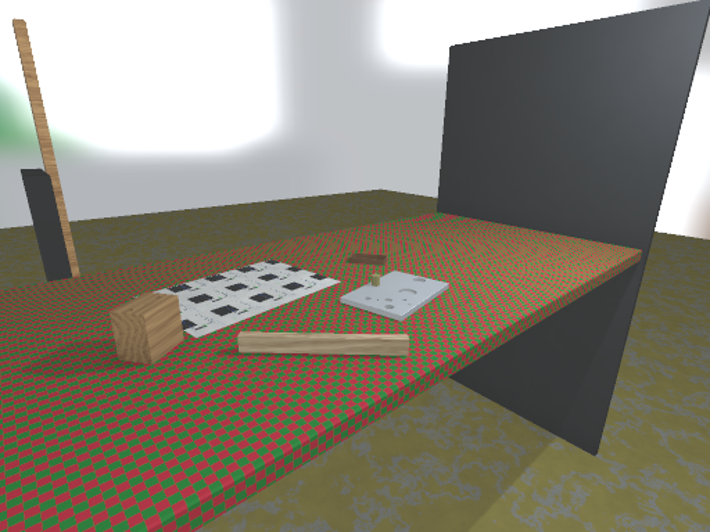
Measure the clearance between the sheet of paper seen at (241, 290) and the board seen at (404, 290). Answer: 6.0 cm.
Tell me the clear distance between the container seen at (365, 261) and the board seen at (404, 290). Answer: 6.3 cm.
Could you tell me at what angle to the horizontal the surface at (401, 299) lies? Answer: 3 degrees.
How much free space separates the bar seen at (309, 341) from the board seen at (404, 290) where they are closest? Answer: 8.6 cm.
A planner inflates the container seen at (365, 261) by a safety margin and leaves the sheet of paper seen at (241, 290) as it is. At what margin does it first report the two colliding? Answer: 10.1 cm.
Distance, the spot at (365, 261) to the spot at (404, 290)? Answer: 18.0 cm.
